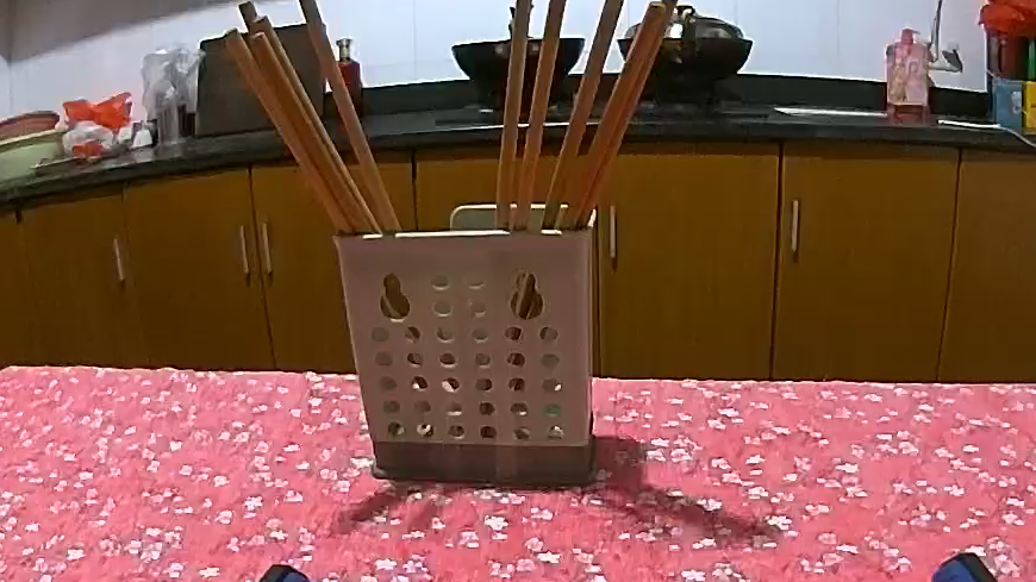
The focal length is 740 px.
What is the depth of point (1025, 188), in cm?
151.0
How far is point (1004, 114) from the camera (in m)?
1.819
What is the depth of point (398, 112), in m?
1.937
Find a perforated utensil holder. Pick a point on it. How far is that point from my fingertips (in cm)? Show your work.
Where the fingertips would meet: at (630, 558), depth ≈ 12.9 cm
Perforated utensil holder: at (470, 331), depth ≈ 37.9 cm
Ahead = object depth - fingertip depth = 37.9 - 12.9 = 25.0 cm
Right of the fingertips ≈ -8.1 cm
Down from the fingertips ≈ -4.9 cm
Distance = sqrt(ahead^2 + right^2 + down^2) = sqrt(25.0^2 + (-8.1)^2 + (-4.9)^2) = 26.7 cm
